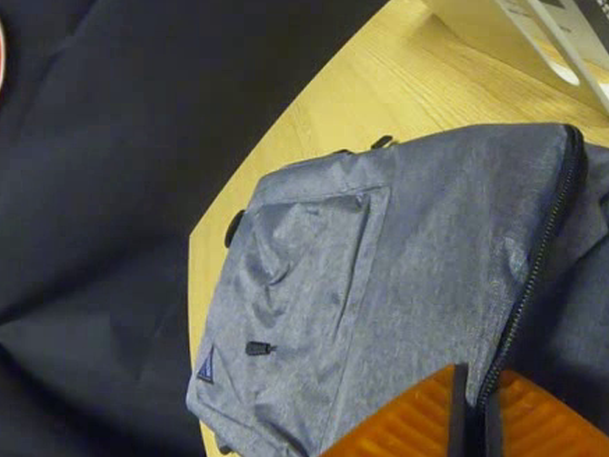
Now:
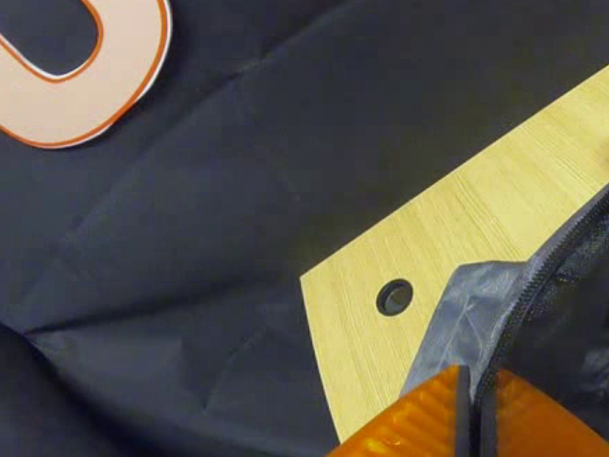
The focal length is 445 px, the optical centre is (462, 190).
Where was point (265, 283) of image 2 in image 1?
[163, 246]
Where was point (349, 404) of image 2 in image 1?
[205, 343]
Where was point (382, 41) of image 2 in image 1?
out of view
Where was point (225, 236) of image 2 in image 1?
[100, 200]
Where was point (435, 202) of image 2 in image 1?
[276, 133]
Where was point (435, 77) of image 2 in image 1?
[226, 10]
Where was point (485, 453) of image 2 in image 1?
on the gripper
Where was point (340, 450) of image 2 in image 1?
on the gripper
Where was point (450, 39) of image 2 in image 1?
out of view
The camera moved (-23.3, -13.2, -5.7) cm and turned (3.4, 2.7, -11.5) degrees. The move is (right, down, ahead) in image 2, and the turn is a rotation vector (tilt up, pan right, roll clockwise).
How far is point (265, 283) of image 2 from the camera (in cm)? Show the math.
In image 1: (163, 246)
Lens distortion: too large to triangulate
Depth by eye ≈ 62.3 cm
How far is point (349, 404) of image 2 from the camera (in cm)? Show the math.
In image 1: (205, 343)
Lens distortion: too large to triangulate
Depth by eye ≈ 48.0 cm
